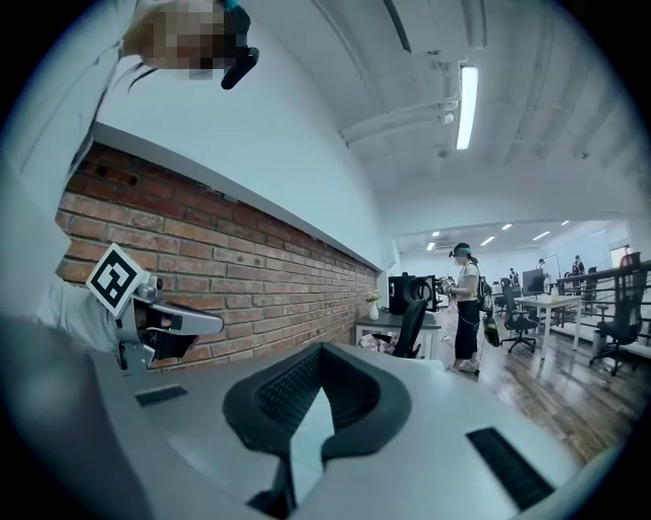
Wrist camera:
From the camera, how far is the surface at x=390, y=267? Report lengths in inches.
The camera is 106.5in from the surface at x=390, y=267.
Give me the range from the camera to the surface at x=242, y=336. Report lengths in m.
Looks like 0.545m.
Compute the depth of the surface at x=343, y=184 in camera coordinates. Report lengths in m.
I'd say 1.272m.
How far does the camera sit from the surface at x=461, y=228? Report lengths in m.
2.163m or so.
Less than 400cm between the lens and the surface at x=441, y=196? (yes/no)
Yes.
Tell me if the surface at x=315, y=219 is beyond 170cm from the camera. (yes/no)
No.
